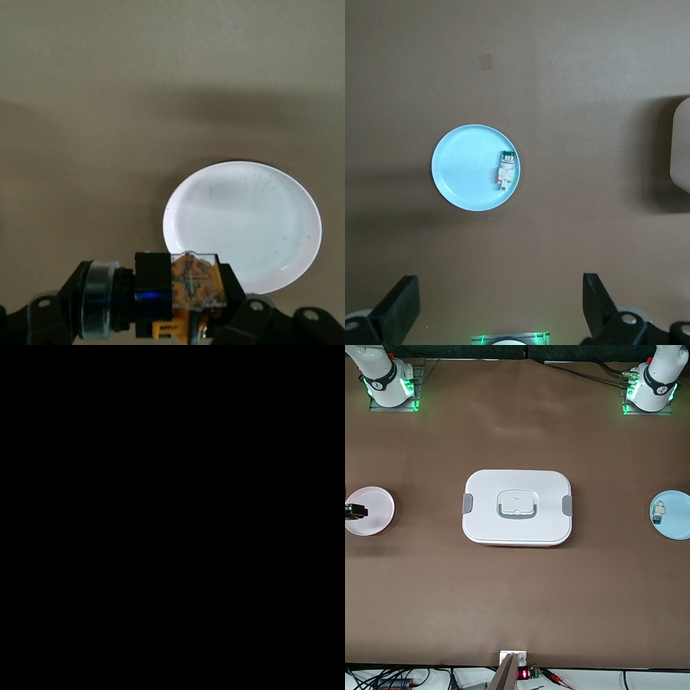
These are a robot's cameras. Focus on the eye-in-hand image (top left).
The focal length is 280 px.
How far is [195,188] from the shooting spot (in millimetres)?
332

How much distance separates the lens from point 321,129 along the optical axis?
28.5cm

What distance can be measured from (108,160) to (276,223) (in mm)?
219

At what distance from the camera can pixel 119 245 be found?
394mm

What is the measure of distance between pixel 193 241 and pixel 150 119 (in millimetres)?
165

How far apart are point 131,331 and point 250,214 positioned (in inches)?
11.43

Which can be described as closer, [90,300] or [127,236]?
[90,300]

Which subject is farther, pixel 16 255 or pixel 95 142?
pixel 16 255

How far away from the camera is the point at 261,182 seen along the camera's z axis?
1.029ft

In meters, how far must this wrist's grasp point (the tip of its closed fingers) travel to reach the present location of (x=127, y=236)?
0.231

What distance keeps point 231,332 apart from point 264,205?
0.824ft

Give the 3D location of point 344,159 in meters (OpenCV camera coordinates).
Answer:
(0.182, -0.013, 0.291)

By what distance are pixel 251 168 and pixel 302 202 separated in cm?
6.9

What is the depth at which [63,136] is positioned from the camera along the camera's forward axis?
35.3 centimetres

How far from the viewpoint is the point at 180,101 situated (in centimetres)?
30.6

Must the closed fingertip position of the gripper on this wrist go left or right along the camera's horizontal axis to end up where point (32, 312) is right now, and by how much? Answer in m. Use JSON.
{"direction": "left", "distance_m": 0.045}

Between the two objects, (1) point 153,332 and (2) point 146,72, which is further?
(2) point 146,72

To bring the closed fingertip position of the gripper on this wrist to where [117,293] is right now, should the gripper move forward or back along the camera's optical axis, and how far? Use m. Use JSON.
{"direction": "back", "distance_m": 0.043}

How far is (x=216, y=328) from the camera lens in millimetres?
118

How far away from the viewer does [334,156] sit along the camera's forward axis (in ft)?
0.956

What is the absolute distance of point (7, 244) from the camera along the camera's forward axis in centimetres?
44.3

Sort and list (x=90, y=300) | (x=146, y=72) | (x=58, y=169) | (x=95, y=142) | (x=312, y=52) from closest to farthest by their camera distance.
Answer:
(x=90, y=300) < (x=312, y=52) < (x=146, y=72) < (x=95, y=142) < (x=58, y=169)

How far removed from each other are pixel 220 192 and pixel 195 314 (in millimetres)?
223

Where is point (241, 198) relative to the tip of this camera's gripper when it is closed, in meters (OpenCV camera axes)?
(0.090, -0.030, 0.163)

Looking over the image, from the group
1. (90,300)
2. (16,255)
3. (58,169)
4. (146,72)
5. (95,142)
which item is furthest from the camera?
(16,255)

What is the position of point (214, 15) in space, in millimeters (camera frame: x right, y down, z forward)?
(41, -153, 270)

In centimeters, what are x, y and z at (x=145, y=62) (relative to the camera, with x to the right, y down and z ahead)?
(-2.9, -11.9, 30.0)
